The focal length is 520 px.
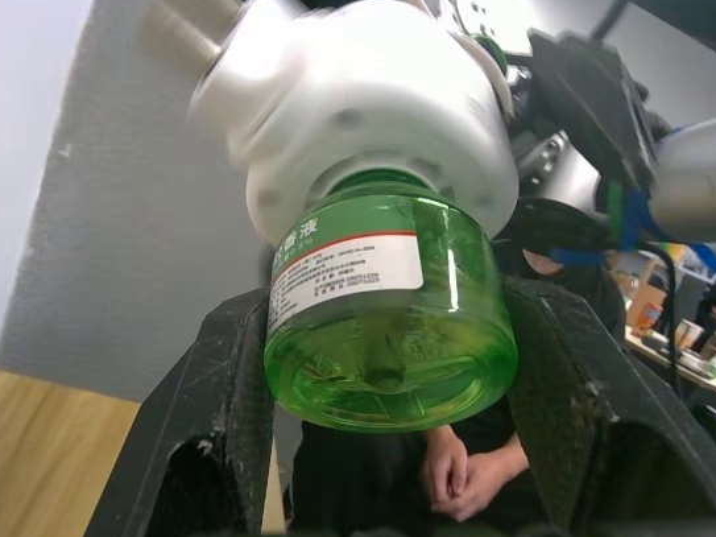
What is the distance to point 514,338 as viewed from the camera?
0.09 m

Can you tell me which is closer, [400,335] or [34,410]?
[400,335]

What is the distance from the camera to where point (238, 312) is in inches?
3.45

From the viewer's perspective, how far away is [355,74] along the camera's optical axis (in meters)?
0.10

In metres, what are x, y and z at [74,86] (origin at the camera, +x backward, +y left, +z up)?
(-0.559, 0.312, 0.200)

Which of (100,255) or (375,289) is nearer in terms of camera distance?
(375,289)

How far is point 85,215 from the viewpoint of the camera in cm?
61.3

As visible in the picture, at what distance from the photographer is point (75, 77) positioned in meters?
0.56

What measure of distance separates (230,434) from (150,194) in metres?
0.62

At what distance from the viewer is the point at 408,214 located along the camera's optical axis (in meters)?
0.09

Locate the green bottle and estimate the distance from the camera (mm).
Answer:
(387, 308), 74 mm

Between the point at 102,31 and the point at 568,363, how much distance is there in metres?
0.63

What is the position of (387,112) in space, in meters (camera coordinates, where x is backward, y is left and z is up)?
(-0.099, -0.005, 0.029)

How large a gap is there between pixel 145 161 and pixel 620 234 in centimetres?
52.4

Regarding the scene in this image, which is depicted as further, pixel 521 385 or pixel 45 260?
pixel 45 260

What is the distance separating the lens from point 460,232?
0.09 meters

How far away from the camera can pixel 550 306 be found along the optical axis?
0.08 meters

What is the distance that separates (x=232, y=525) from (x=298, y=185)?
2.59 inches
